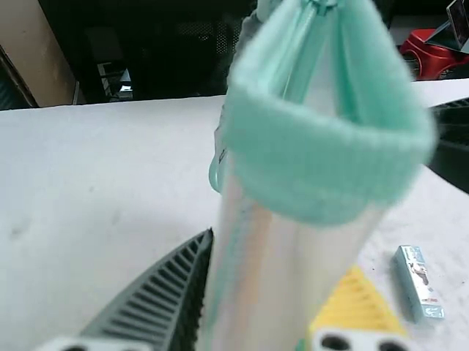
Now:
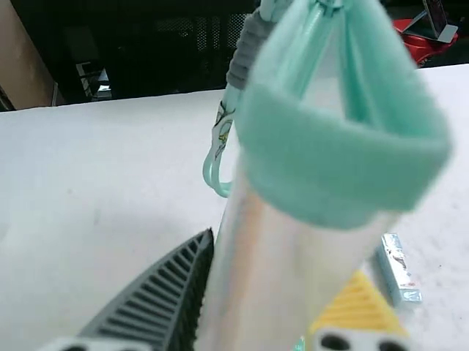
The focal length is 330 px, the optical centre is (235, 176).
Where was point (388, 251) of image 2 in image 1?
[410, 265]
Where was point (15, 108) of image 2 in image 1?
[38, 105]
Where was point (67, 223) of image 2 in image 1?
[86, 220]
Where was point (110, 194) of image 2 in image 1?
[129, 194]
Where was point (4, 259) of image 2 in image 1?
[23, 253]
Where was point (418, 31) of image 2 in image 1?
[441, 41]
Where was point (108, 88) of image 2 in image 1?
[130, 88]
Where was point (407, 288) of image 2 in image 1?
[428, 304]
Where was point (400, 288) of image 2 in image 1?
[422, 303]
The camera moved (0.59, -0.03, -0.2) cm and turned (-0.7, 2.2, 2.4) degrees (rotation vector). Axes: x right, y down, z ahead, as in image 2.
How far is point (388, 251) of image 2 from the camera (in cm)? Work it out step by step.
Same point in image 1: (410, 265)
Lens distortion: small
Corrected for the turn = (410, 265) rotated by (0.7, -2.2, -2.4) degrees = (397, 252)
Parallax in x = 397 - 388 = 9 px, too small to triangulate
Estimated depth: about 25.8 cm
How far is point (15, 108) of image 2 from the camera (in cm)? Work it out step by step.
Same point in image 1: (38, 105)
Lens distortion: small
Corrected for the turn = (38, 105) rotated by (0.7, -2.2, -2.4) degrees = (17, 108)
Parallax in x = 17 - 15 = 2 px, too small to triangulate
Estimated depth: about 91.5 cm
